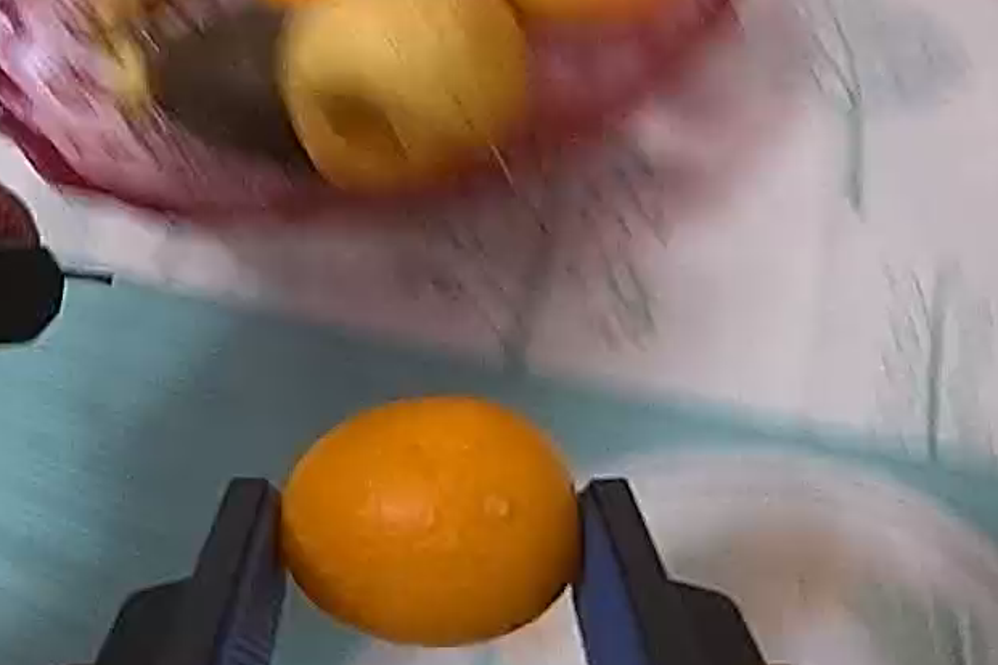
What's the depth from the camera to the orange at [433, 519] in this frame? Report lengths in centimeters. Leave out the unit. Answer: 10.5
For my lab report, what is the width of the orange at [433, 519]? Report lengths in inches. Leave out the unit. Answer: 1.4
